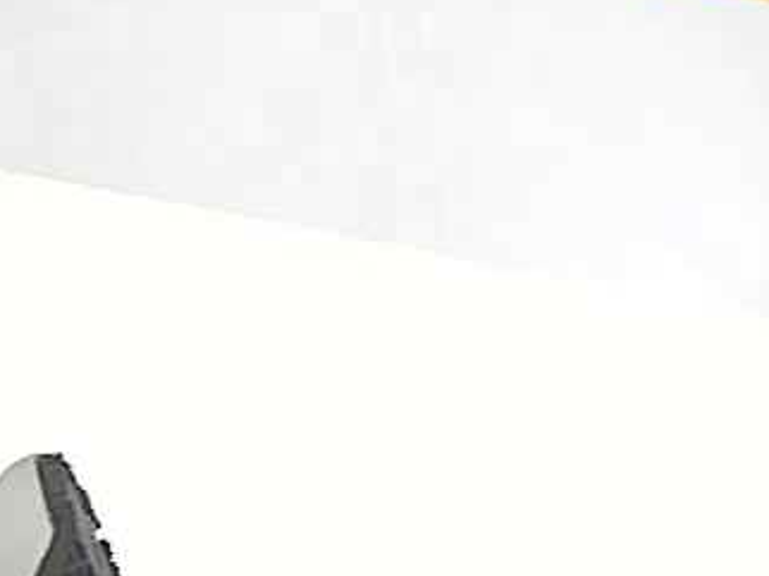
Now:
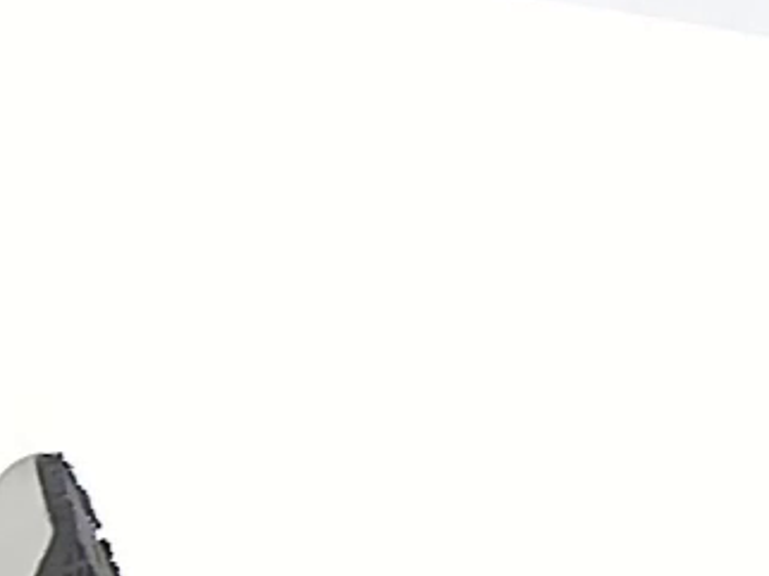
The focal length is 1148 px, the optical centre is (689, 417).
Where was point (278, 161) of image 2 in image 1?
out of view
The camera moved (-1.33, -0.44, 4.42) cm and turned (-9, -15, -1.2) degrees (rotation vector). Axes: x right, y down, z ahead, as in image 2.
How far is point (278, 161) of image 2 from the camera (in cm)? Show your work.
In image 1: out of view, so can't triangulate
Depth ~ 39.4 cm
